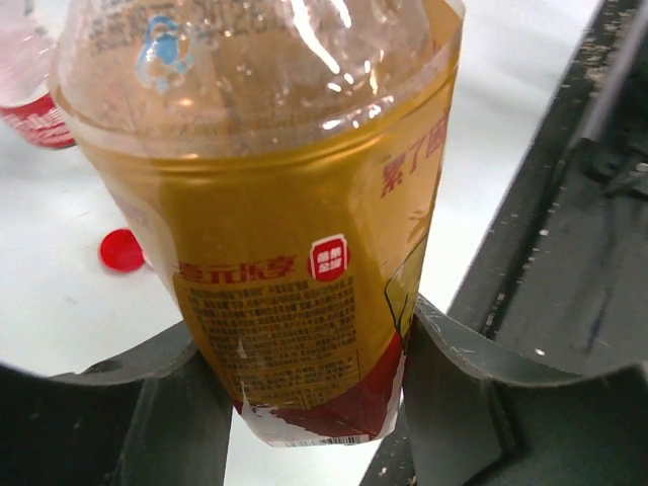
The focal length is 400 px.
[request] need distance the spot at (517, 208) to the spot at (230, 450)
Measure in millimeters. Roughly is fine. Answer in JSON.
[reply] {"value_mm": 274}
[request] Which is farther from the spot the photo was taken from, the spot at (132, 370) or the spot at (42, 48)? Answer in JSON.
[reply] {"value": "spot at (42, 48)"}
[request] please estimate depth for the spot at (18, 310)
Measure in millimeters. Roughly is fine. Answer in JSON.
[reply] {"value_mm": 278}
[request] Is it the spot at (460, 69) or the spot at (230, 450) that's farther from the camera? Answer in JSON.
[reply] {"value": "spot at (460, 69)"}
